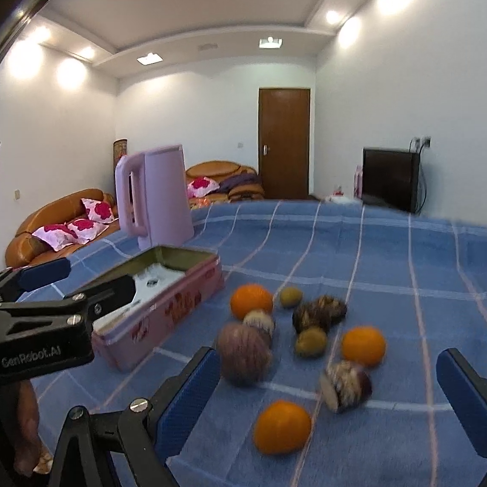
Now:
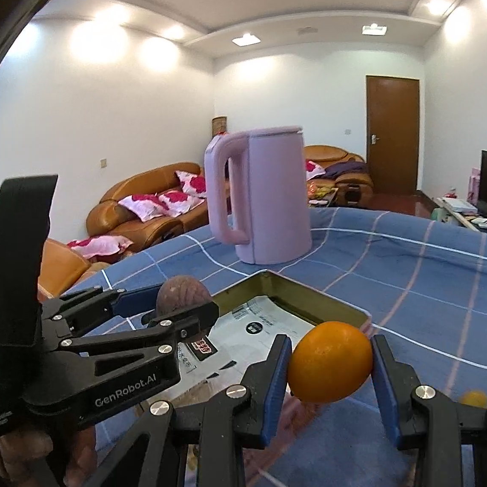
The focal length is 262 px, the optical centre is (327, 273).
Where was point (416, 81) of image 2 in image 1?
[308, 90]
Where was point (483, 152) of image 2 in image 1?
[365, 150]
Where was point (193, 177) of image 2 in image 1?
[97, 203]
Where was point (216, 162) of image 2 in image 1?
[123, 176]
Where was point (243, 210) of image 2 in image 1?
[141, 211]
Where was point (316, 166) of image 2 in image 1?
[211, 182]
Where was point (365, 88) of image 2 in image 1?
[258, 101]
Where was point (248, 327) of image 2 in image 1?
[148, 283]
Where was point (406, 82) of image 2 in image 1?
[297, 92]
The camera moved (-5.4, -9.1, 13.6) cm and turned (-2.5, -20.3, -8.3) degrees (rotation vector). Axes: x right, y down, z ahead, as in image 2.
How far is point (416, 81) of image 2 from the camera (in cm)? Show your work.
Match in image 1: (308, 90)
Lens distortion: too large to triangulate
Depth by eye ≈ 323.5 cm
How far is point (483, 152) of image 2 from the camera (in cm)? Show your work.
Match in image 1: (365, 150)
Lens distortion: too large to triangulate
Depth by eye ≈ 161.6 cm
